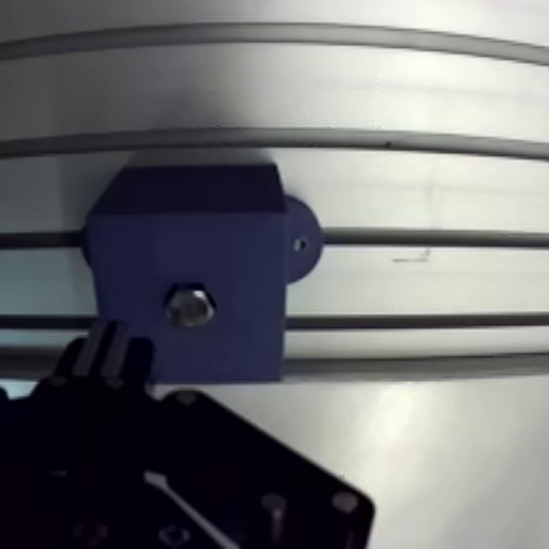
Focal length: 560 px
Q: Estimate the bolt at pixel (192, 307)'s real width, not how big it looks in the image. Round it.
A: 0.02 m wide.
